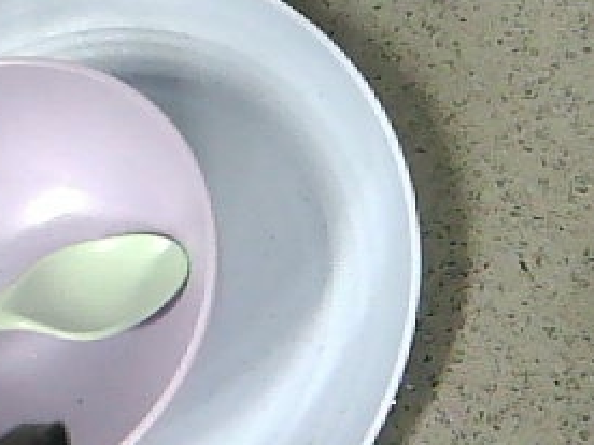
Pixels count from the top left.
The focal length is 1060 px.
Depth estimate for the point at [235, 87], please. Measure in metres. 0.367
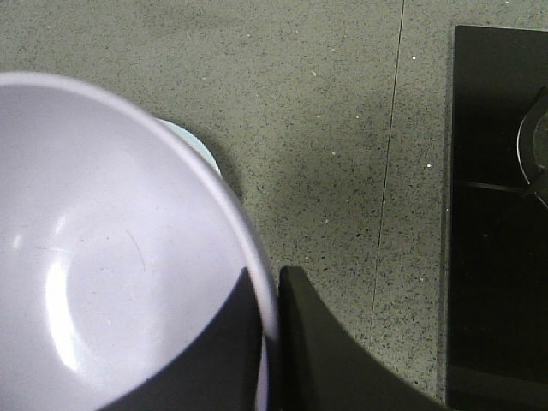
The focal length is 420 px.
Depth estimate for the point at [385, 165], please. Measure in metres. 0.425
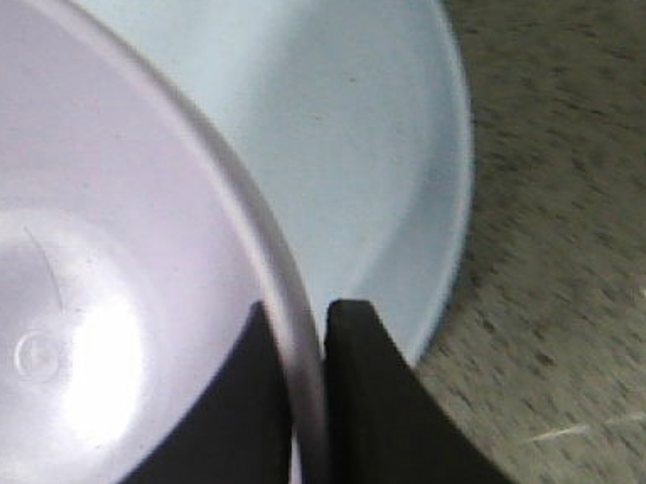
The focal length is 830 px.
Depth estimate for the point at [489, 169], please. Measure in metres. 0.258
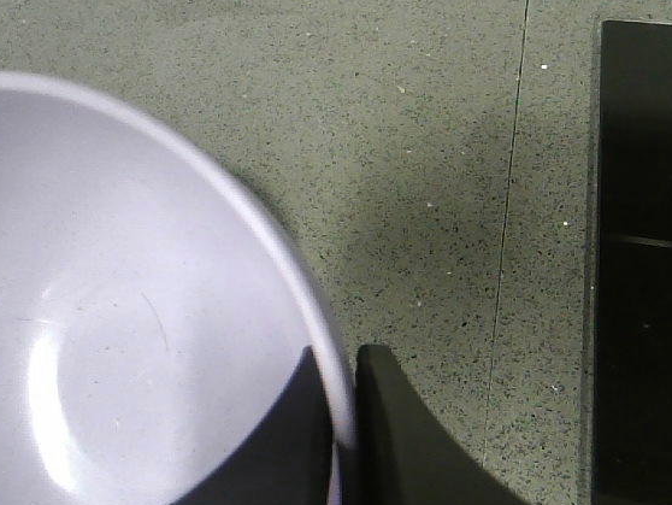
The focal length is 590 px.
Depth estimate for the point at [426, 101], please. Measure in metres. 0.470
